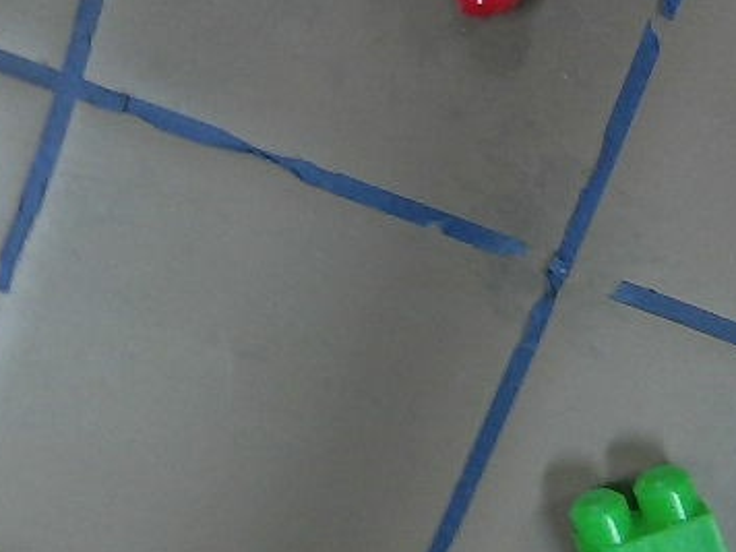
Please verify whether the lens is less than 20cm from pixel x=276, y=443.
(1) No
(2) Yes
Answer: 1
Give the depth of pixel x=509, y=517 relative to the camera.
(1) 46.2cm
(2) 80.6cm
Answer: 1
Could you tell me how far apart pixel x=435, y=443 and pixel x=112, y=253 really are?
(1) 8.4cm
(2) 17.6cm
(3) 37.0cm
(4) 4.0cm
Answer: 2
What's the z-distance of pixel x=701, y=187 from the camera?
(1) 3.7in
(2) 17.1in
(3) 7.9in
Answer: 2
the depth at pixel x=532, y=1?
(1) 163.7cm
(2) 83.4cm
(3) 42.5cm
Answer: 3
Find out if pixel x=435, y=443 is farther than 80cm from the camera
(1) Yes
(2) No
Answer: 2
